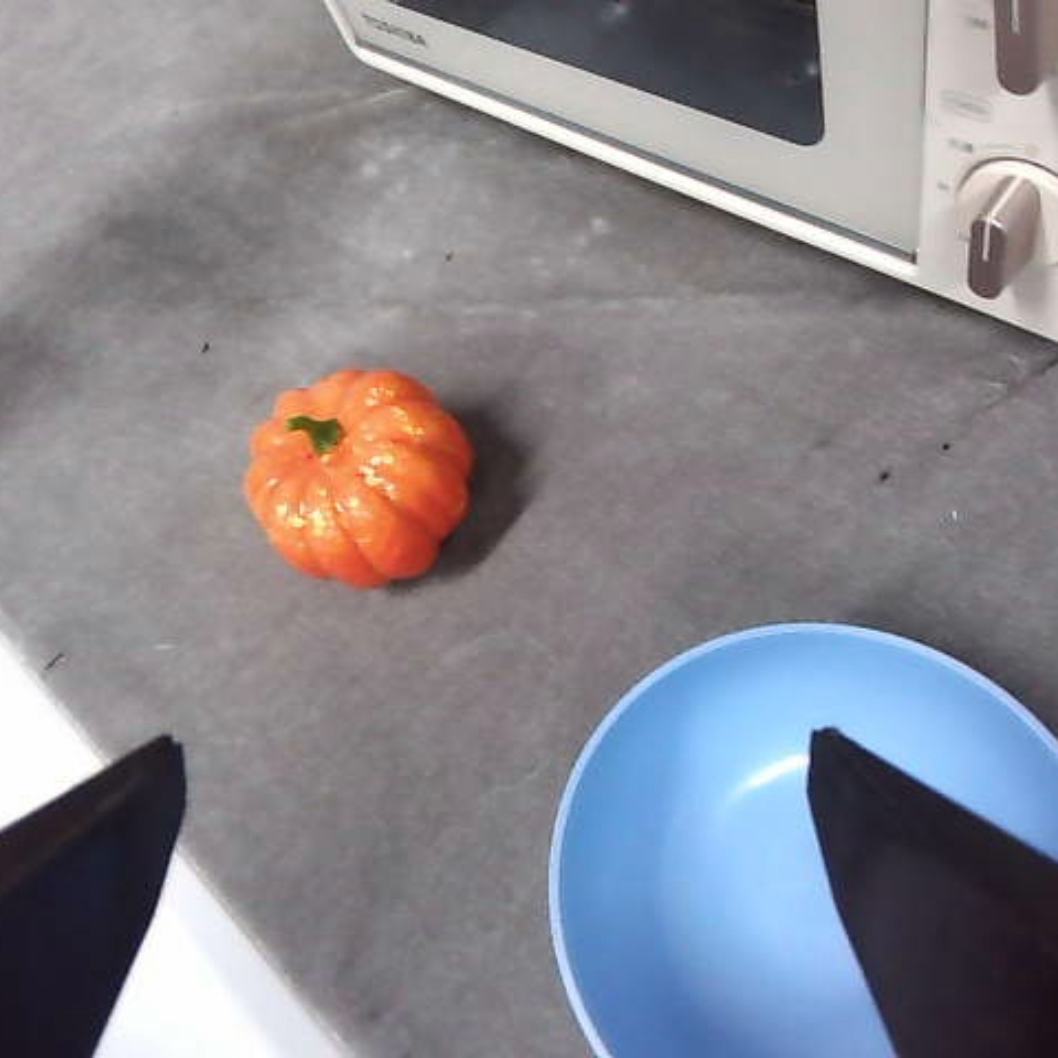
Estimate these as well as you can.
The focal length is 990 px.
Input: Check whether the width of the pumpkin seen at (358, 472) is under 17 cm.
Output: Yes.
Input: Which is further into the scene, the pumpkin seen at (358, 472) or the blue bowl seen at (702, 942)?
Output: pumpkin
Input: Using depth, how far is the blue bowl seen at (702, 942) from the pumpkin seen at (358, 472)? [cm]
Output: 18.4
